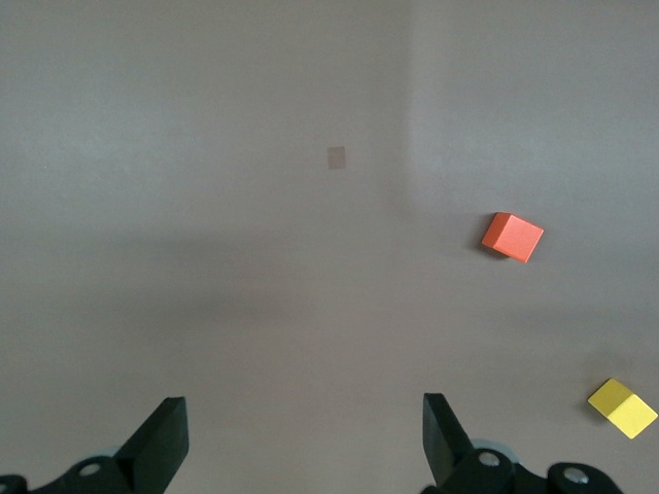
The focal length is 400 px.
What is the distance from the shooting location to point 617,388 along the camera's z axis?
0.565 meters

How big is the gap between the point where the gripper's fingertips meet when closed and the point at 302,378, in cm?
45.5

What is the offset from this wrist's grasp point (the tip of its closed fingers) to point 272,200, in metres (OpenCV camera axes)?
(-0.074, -0.134, 0.396)

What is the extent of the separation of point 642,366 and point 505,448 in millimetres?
233

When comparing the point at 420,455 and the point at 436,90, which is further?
the point at 420,455

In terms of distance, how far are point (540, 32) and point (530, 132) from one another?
12.7 cm

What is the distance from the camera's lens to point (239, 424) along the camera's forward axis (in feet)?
2.012

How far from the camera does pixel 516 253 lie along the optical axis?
1.694 ft

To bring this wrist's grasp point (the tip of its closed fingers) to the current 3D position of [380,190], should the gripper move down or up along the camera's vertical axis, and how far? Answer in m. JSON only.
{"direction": "up", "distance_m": 0.146}

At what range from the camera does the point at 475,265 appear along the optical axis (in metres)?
0.566

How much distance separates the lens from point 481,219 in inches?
21.90

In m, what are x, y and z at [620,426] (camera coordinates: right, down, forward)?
(0.396, 0.241, 0.545)

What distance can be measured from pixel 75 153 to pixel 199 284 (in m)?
0.252

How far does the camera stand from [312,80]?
53.5 cm

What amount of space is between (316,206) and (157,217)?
23.0 centimetres

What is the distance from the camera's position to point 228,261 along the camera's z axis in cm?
57.5

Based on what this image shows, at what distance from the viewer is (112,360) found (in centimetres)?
60.4

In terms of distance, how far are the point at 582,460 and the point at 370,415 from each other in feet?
1.093

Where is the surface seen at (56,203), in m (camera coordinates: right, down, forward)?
(-0.399, -0.070, 0.570)

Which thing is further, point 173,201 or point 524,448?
point 524,448

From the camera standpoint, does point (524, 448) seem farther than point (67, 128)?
Yes

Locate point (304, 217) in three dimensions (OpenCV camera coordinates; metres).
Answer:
(-0.040, -0.048, 0.563)

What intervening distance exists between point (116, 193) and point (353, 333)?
39.5cm

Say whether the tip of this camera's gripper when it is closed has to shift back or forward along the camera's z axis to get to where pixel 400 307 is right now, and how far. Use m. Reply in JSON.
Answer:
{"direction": "forward", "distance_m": 0.414}

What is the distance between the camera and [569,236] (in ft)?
1.825
